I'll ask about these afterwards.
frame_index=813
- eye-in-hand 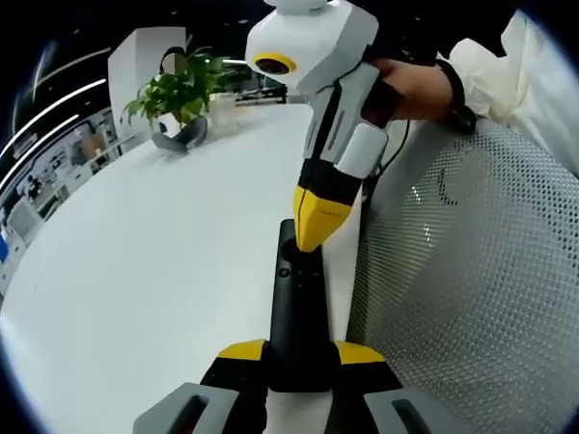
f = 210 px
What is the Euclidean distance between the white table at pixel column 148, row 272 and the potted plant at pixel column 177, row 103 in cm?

53.9

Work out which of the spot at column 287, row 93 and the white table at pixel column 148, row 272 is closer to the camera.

white table at pixel column 148, row 272

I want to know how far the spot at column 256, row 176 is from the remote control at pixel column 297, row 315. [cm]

24.4

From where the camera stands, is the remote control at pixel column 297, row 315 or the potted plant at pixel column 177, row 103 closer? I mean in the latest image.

remote control

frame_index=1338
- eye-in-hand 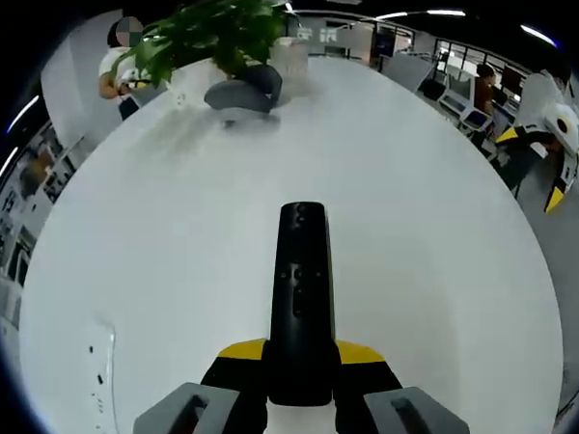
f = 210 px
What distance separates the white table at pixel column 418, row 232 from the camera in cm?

16.7

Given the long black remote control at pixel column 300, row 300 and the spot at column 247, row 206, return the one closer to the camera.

long black remote control at pixel column 300, row 300

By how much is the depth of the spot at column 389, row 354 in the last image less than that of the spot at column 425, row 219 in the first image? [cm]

2.6

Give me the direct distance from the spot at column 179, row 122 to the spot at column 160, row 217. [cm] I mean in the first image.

43.7

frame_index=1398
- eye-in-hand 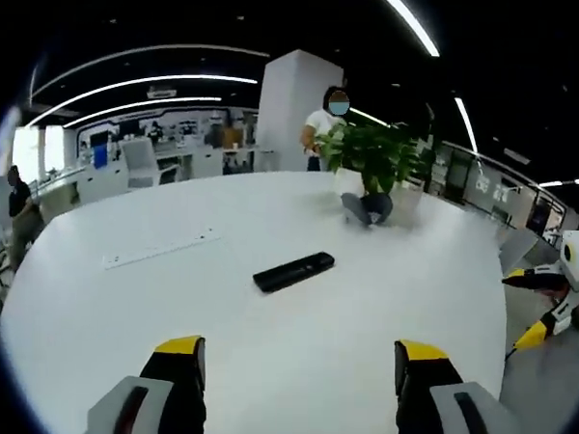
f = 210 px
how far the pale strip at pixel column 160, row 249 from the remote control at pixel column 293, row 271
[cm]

27.1

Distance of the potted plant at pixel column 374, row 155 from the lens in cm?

55.2

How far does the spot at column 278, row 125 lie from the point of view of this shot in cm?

291.4

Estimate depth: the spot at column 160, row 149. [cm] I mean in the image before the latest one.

30.8

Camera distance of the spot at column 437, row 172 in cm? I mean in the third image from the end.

13.3

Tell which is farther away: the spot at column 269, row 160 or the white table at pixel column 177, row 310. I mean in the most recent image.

spot at column 269, row 160

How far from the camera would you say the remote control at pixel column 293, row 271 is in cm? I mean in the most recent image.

31.9

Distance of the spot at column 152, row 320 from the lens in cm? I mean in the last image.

19.9

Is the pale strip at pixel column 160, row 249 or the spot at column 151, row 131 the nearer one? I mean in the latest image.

pale strip at pixel column 160, row 249

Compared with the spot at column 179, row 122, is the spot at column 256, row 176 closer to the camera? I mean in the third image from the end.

Yes.

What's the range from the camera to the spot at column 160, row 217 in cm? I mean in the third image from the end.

24.5

